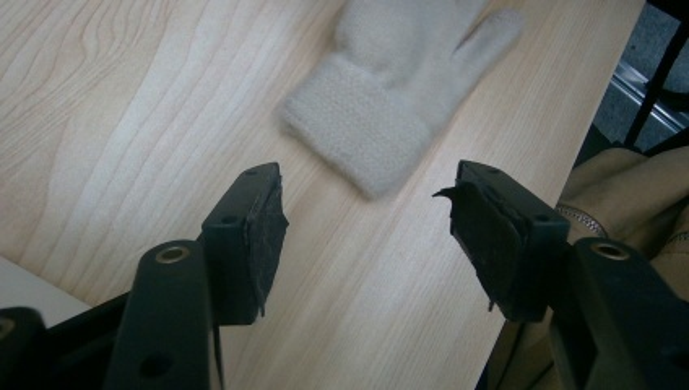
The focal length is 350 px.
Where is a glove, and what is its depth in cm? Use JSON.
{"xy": [366, 111], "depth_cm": 18.9}
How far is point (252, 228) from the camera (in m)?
0.079
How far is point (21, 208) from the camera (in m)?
0.168
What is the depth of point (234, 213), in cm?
8.0
